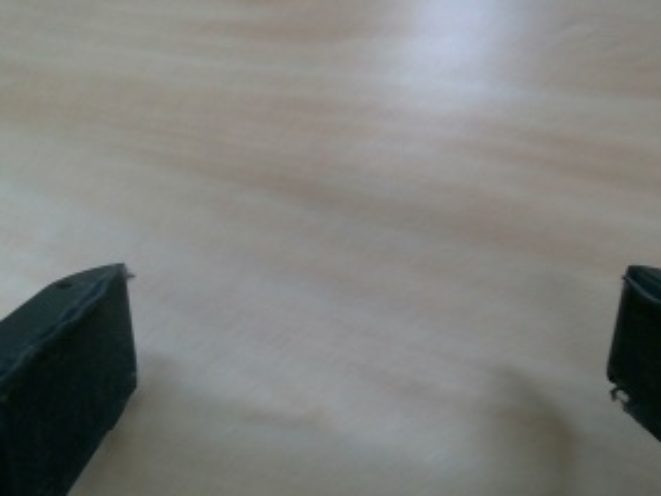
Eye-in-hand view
Estimate, in the real 3D scene, the distance from the surface at (x=295, y=90) to the surface at (x=278, y=313). Use metres. Roughly is fine.
Around 0.07 meters.
Where along the depth axis is the surface at (x=139, y=245), counting from the camera? Use metres. Roughly is fine.
It's 0.12 meters away.
how far is it the surface at (x=130, y=104) to the surface at (x=568, y=95)
Use metres. Roughly is fine.
About 0.13 meters.
Which one is less deep in the scene, the surface at (x=278, y=313) or the surface at (x=568, y=95)?
the surface at (x=278, y=313)
What's the front-to-back distance from the surface at (x=391, y=299) to the surface at (x=295, y=90), relative to the camera? Use metres. Roughly is fine.
I'd say 0.03 meters.
Can you estimate how far the surface at (x=139, y=245) is from the surface at (x=391, y=299)? Use metres. Roughly is fine.
Close to 0.06 meters.
What's the range from the camera to the surface at (x=525, y=255)? Use metres. Roughly is fine.
About 0.13 meters.
What distance separates the surface at (x=130, y=104) from the camera? Use metres. Roughly is fine.
0.14 meters.
